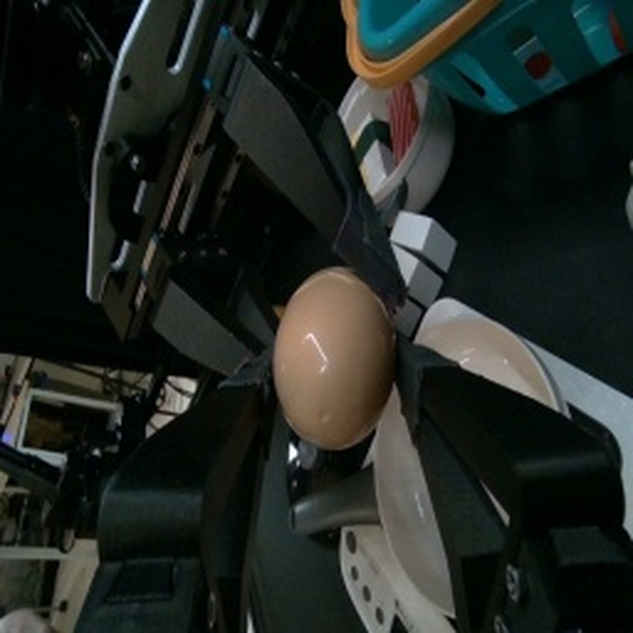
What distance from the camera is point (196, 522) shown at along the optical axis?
7.0cm

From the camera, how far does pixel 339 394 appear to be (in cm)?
11.7

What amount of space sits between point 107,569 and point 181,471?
0.02 meters

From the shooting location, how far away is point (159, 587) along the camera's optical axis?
2.67 inches

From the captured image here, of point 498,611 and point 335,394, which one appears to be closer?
point 498,611

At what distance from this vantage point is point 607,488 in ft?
0.23

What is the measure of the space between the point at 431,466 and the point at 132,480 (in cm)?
8.3

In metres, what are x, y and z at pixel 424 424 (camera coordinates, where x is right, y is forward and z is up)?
(0.034, 0.123, -0.025)

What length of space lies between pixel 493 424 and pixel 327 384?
1.87 inches

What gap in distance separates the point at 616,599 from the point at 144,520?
0.269 feet

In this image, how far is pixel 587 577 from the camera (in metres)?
0.07

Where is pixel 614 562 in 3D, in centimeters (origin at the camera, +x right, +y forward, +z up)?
(5.3, 6.8, -3.2)

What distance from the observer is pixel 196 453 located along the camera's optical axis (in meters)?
0.08

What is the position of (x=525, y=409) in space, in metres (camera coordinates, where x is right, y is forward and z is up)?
(0.049, 0.090, -0.016)

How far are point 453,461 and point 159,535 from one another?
8.3cm

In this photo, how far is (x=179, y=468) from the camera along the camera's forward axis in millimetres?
77

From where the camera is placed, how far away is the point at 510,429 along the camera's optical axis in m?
0.08

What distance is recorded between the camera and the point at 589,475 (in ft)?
0.24
